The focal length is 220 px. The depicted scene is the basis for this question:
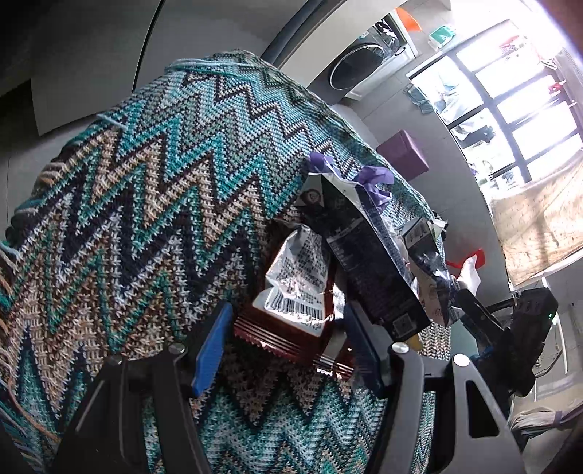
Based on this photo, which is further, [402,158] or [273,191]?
[402,158]

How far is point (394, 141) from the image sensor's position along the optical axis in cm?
159.8

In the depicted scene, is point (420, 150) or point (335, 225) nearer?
point (335, 225)

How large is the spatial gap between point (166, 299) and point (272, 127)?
0.650ft

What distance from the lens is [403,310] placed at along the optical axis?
13.4cm

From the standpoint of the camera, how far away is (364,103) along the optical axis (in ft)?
5.905

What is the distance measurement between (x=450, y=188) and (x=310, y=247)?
2.194 metres

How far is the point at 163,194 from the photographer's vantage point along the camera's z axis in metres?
0.127

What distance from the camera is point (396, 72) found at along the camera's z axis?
1.431 metres

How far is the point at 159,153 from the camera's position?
13.2 cm

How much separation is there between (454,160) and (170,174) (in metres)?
2.235

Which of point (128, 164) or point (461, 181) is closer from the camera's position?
point (128, 164)

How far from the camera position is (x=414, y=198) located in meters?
0.371

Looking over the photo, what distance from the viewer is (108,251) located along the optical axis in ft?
0.314

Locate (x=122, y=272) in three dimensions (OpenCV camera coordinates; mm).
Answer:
(-91, 15, 98)

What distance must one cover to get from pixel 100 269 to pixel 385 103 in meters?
2.337

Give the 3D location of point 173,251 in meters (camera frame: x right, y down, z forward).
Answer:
(-0.069, 0.003, 0.121)

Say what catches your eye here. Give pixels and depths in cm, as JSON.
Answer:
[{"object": "dark blue bag", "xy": [368, 255], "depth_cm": 14.7}, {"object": "zigzag knitted cloth", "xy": [153, 204], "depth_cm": 12.0}, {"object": "dark red wrapper", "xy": [288, 335], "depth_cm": 10.7}]
